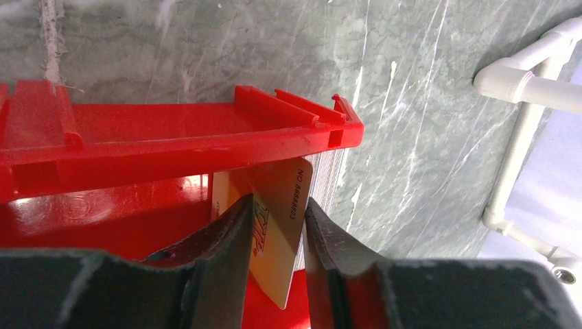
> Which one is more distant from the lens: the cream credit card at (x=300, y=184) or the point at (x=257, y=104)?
point at (x=257, y=104)
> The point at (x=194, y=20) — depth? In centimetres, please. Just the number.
14
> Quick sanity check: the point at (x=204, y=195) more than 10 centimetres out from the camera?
yes
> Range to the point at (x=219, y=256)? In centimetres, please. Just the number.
8
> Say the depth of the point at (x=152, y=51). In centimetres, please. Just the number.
13
